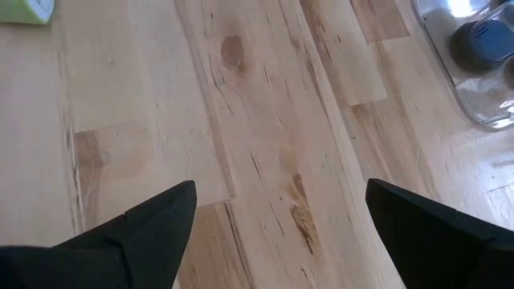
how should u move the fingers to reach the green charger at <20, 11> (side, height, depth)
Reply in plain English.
6.3 in left, 3.0 in up and 3.2 in forward, gripper frame.
